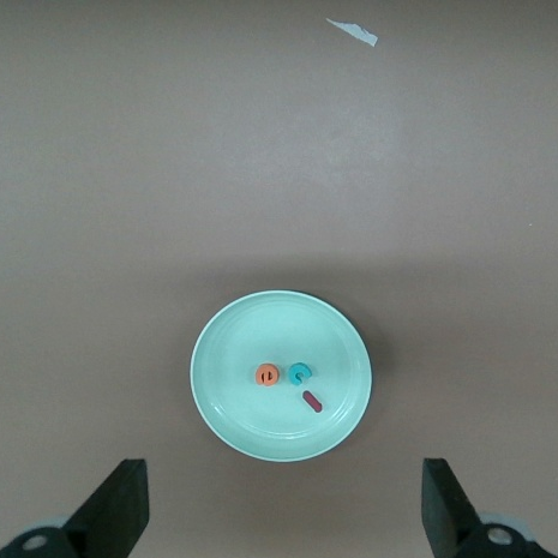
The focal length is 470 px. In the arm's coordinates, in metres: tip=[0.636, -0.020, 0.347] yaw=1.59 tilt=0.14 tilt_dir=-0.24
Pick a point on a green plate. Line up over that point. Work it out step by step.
Green plate: pixel (281, 329)
Going straight down, the gripper lands at: (317, 279)
Gap right in the picture ≈ -0.040 m
Gap up in the picture ≈ -0.054 m
Picture right, in the arm's axes = (cos(yaw), sin(yaw)) = (cos(1.59), sin(1.59)) = (-0.019, 1.000)
Picture up, in the arm's axes = (-sin(yaw), cos(yaw)) = (-1.000, -0.019)
Move = gap right · picture right + gap up · picture up = -0.040 · (-0.019, 1.000) + (-0.054) · (-1.000, -0.019) = (0.055, -0.039) m
Target = tip + move = (0.636, -0.020) + (0.055, -0.039) = (0.691, -0.059) m
Length of the move = √(0.055² + (-0.039)²) = 0.067 m
Already lined up (within 0.02 m)? 0.067 ≥ 0.02, so no
